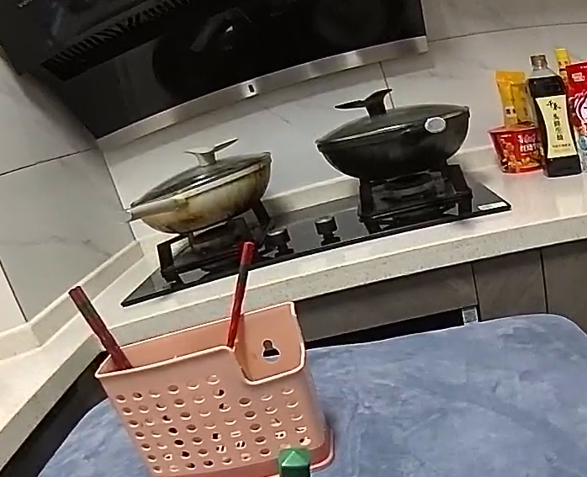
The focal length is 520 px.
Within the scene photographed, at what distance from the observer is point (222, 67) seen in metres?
1.243

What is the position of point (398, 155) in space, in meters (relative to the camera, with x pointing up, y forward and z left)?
(0.162, 0.967, -0.193)

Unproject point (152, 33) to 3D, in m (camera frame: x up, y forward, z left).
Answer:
(0.506, 1.152, 0.326)

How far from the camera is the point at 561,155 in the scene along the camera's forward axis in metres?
1.018

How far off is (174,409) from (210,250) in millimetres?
716

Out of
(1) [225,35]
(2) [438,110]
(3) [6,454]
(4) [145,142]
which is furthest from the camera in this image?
(4) [145,142]

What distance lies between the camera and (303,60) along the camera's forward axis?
4.081 feet

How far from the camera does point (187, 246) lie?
121.4 centimetres

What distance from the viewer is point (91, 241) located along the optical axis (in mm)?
1257

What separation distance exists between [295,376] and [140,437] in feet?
0.543

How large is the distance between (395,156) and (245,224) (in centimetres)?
37.6

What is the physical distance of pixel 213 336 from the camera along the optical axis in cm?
48.2

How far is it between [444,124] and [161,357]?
27.18 inches

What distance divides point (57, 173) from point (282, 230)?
0.612m

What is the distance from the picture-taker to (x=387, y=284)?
833 mm

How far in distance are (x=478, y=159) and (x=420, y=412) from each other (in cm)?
97.1

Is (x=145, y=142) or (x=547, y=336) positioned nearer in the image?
(x=547, y=336)

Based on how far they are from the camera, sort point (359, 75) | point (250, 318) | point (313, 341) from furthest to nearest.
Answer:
point (359, 75), point (313, 341), point (250, 318)

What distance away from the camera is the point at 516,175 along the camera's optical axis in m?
1.132

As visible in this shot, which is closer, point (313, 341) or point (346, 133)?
point (313, 341)

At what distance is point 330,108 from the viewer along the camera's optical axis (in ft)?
4.406

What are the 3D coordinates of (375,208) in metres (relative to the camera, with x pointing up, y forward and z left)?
(0.065, 1.061, -0.166)

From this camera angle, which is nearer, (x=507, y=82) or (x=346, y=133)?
(x=346, y=133)
